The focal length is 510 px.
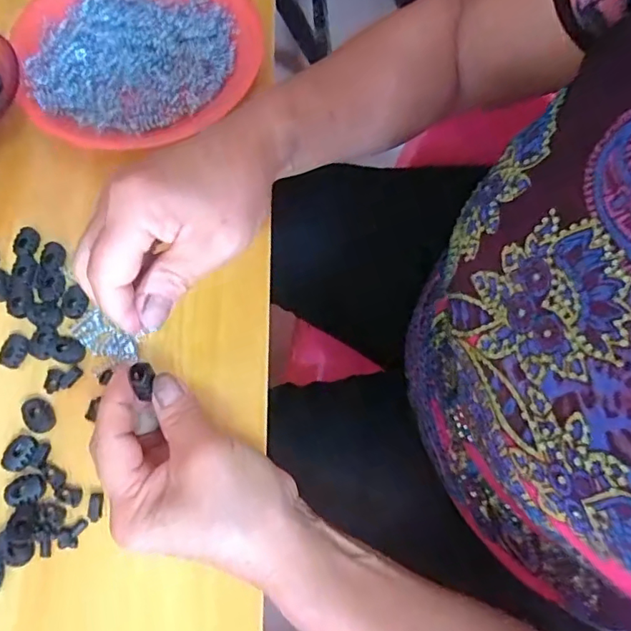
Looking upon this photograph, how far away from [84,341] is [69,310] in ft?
0.085

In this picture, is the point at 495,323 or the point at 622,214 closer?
the point at 622,214

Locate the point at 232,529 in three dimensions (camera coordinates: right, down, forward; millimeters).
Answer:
(-37, 91, 218)

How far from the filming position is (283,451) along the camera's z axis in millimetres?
441

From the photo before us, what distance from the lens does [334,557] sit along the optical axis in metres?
0.243

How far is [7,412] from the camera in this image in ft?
0.995

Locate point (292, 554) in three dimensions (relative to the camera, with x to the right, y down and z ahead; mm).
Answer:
(-11, 103, 226)

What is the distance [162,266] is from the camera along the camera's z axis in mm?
230

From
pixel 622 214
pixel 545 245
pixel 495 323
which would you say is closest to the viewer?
pixel 622 214

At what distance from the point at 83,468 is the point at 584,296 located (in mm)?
275

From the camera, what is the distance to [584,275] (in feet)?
0.704

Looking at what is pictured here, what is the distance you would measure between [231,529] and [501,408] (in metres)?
0.130

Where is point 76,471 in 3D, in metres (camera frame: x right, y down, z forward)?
(-0.145, 0.094, 0.295)

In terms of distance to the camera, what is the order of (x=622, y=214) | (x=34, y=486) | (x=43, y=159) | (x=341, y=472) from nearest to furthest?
(x=622, y=214), (x=34, y=486), (x=43, y=159), (x=341, y=472)

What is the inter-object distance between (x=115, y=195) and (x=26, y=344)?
0.540 ft

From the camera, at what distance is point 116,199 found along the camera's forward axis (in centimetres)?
20.5

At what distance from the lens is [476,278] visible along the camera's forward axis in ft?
0.869

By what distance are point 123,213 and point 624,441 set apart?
208 mm

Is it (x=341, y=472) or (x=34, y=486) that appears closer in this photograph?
(x=34, y=486)

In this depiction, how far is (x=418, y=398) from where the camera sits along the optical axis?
377 mm

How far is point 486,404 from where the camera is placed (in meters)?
0.251

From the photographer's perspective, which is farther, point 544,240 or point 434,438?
point 434,438

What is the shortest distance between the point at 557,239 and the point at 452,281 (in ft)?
0.203
